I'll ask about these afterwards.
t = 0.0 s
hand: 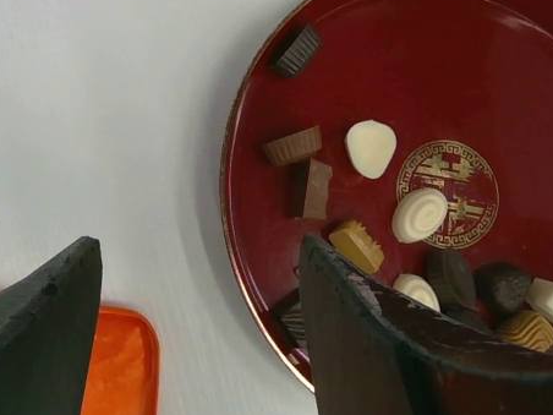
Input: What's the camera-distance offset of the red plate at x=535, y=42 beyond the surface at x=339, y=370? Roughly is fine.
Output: It's 28 centimeters farther away.
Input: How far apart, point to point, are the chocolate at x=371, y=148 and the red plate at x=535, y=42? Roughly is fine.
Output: Approximately 16 centimeters.
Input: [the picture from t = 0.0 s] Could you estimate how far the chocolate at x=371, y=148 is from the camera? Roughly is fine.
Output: Looks like 33 centimeters.
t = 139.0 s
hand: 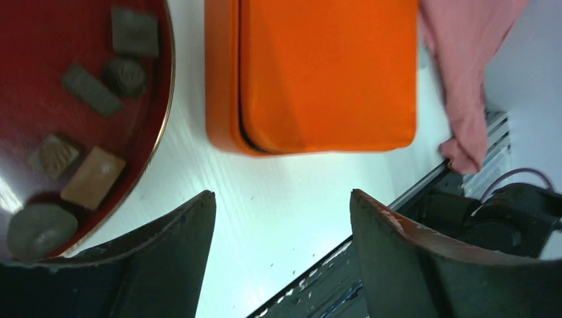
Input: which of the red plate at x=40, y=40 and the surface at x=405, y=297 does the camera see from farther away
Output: That's the red plate at x=40, y=40.
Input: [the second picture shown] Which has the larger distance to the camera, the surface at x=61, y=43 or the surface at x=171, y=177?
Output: It's the surface at x=171, y=177.
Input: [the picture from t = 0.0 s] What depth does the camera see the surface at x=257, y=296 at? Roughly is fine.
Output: It's roughly 31 centimeters from the lens.
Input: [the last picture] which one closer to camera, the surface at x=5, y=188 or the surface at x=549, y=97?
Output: The surface at x=5, y=188 is in front.
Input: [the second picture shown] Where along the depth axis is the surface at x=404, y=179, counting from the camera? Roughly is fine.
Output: 39 centimeters from the camera.
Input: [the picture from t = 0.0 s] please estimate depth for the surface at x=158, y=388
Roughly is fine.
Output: Roughly 30 centimeters from the viewpoint.
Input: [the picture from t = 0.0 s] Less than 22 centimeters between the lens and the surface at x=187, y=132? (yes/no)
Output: No
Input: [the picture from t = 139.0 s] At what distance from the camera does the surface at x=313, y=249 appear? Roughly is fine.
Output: It's roughly 31 centimeters from the lens.
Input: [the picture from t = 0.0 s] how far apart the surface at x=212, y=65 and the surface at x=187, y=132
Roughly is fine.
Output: That's roughly 5 centimeters.
